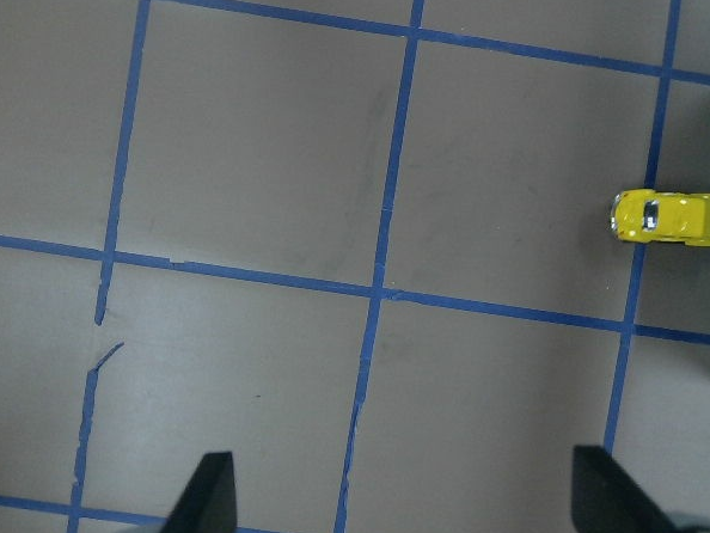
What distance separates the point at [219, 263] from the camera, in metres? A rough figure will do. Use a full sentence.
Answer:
The range from the camera to the point at [219, 263] is 0.51 metres.
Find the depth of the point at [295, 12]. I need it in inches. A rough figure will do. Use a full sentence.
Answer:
The point at [295, 12] sits 20 inches from the camera.
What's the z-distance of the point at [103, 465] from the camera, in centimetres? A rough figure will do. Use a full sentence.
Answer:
From where the picture was taken, the point at [103, 465] is about 52 centimetres away.
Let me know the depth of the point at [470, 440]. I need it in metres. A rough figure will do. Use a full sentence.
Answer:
The camera is separated from the point at [470, 440] by 0.52 metres.
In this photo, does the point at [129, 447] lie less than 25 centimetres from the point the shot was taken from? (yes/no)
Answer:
No
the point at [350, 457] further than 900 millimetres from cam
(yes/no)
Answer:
No
